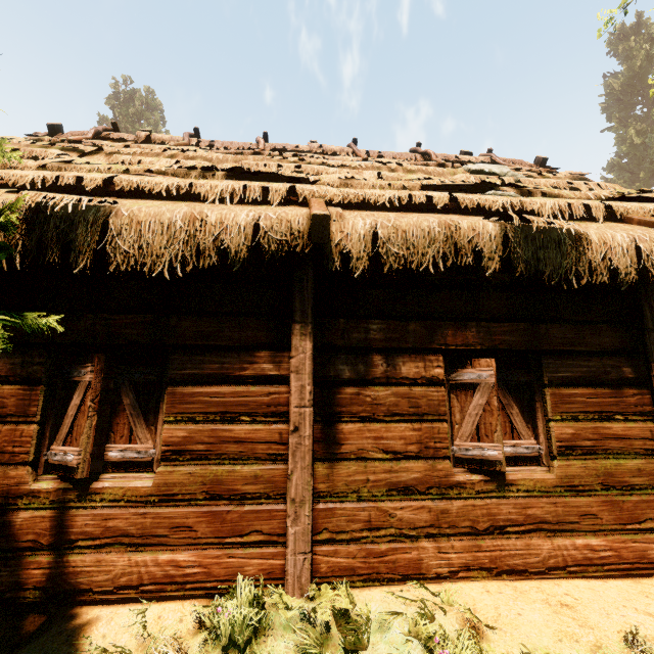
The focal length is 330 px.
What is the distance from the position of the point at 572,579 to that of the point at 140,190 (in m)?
6.13

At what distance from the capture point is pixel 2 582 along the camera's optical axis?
280 cm

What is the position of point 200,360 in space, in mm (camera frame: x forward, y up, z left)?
(3311, -336, 1278)

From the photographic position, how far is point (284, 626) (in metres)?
2.56

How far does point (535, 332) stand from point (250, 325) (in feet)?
10.3

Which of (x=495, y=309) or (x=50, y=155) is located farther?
(x=50, y=155)

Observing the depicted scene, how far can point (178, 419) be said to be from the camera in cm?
318

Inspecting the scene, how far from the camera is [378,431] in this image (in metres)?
3.32

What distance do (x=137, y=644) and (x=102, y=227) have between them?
12.4 feet

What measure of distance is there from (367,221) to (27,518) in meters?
4.18

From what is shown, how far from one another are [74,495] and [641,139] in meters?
83.2

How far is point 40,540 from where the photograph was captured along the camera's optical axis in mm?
2883

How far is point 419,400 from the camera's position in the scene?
3.42 m

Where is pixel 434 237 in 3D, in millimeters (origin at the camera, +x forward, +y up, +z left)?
(3418, 935, -1127)

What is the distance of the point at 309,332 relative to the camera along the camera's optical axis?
3.37m

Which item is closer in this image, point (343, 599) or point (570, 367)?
point (343, 599)

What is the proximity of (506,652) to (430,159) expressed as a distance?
328 inches

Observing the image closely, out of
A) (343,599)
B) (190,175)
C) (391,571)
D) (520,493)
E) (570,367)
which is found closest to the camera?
(343,599)

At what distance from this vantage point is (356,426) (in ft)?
10.9

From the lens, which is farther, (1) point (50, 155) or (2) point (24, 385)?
(1) point (50, 155)

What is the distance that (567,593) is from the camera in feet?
9.69

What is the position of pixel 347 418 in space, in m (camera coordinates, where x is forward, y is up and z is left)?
(3.32, -0.93, -0.21)

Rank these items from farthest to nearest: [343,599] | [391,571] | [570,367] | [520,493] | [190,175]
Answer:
[190,175] → [570,367] → [520,493] → [391,571] → [343,599]
